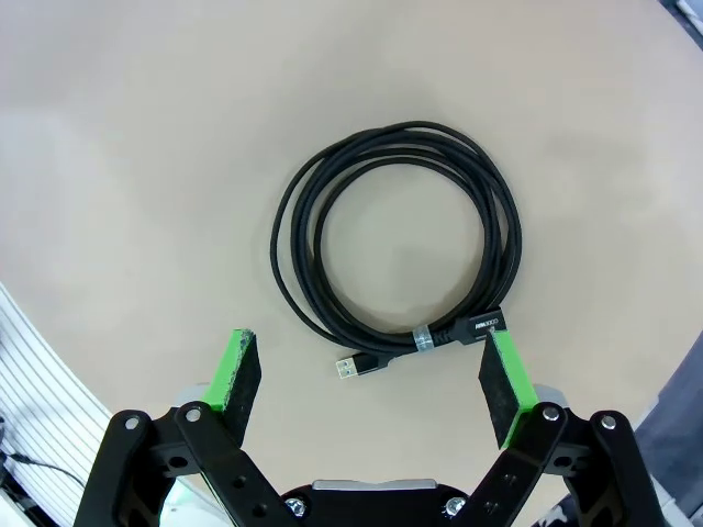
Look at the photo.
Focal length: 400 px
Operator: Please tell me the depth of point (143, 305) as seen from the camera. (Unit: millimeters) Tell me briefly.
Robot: Point (143, 305) is at a depth of 279 mm.
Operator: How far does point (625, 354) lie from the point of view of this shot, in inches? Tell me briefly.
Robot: The depth of point (625, 354) is 10.1 in.
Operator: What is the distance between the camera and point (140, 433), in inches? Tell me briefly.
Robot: Point (140, 433) is at a depth of 3.5 in.
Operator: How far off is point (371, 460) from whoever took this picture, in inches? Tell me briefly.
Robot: From where the picture was taken, point (371, 460) is about 11.1 in away.
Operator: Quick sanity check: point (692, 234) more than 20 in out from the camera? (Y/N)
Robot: N
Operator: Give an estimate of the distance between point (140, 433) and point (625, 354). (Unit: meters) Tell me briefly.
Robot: Going straight from point (140, 433) to point (625, 354) covers 0.321 m.
